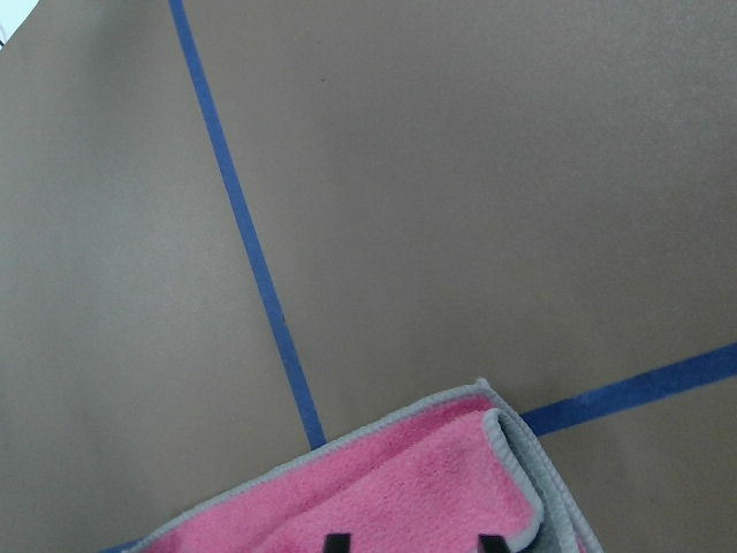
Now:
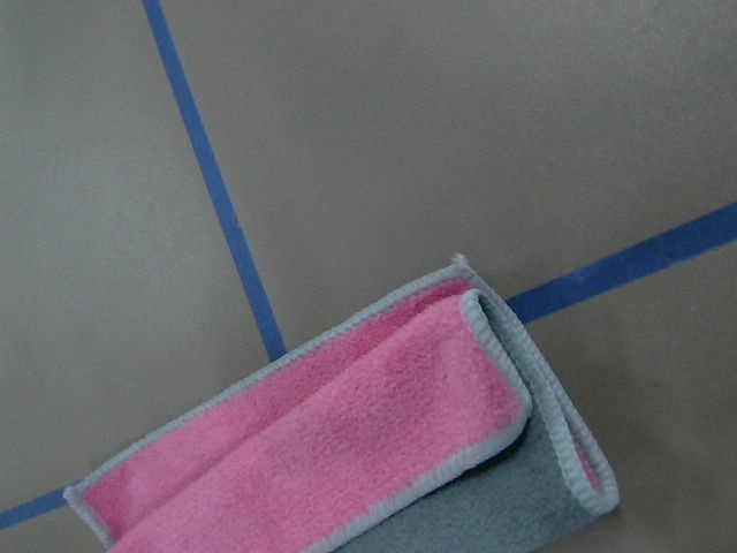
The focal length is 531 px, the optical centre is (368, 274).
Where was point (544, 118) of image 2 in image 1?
[556, 258]
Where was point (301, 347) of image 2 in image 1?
[339, 439]
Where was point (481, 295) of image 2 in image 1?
[501, 414]
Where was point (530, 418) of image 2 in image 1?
[542, 524]
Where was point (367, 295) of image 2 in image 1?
[400, 397]
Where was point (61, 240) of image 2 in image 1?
[122, 320]
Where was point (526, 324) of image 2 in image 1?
[540, 437]
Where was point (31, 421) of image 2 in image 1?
[87, 482]
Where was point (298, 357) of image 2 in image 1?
[337, 448]
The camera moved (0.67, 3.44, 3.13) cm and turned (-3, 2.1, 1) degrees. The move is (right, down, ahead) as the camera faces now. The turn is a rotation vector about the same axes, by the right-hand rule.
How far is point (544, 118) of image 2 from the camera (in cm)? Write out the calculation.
Same point in image 1: (556, 258)
Lens distortion: small
With the camera's turn undone = (556, 258) rotated by (3, -2.1, -1) degrees = (534, 227)
Disparity in y = 227 - 118 = 109 px
Pixels from centre = 227 - 274 = -47 px
Depth = (focal length * move down - pixels from centre * move ahead) / disparity = (531 * 3.44 - (-47) * 3.13) / 109 = (1826.64 - (-147.11)) / 109 = 1973.75 / 109 = 18.1 cm
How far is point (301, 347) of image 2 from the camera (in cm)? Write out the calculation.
Same point in image 1: (339, 439)
Lens distortion: small
With the camera's turn undone = (339, 439) rotated by (3, -2.1, -1) degrees = (323, 410)
Disparity in y = 410 - 347 = 63 px
Pixels from centre = 410 - 274 = 136 px
Depth = (focal length * move down - pixels from centre * move ahead) / disparity = (531 * 3.44 - 136 * 3.13) / 63 = (1826.64 - 425.68) / 63 = 1400.96 / 63 = 22.2 cm
